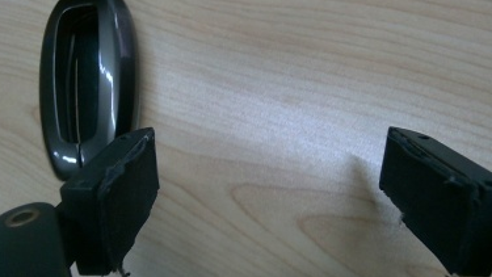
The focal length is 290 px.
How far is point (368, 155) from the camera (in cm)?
11.5
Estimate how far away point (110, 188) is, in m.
0.064
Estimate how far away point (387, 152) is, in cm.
8.6
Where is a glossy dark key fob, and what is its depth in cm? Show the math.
Pixel: (89, 68)
Edge pixels: (41, 75), (137, 72)
Apparent size = √((137 - 41)² + (75 - 72)²) = 96 px
Actual size ≈ 3.9 cm
Depth = focal length · actual size / apparent size = 290 · 3.9 / 96 = 11.8 cm
